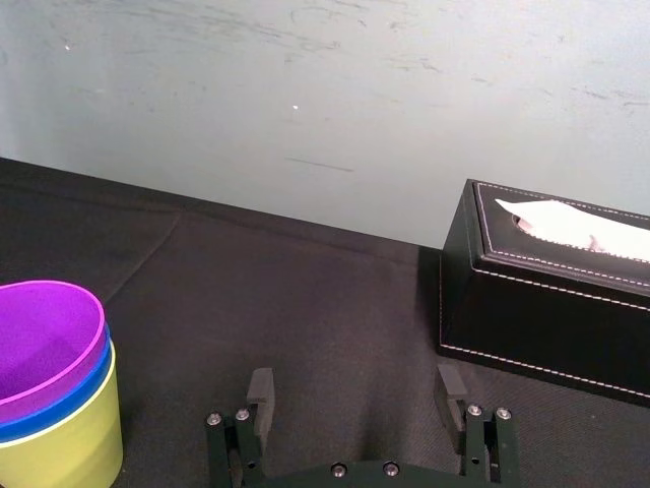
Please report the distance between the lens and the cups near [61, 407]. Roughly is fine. 15 cm
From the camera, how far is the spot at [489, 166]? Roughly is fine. 62 cm
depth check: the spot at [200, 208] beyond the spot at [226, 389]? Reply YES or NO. YES
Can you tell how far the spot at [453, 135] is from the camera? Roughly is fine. 60 cm
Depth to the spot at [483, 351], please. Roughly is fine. 30 cm
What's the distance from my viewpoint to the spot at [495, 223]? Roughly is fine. 29 cm
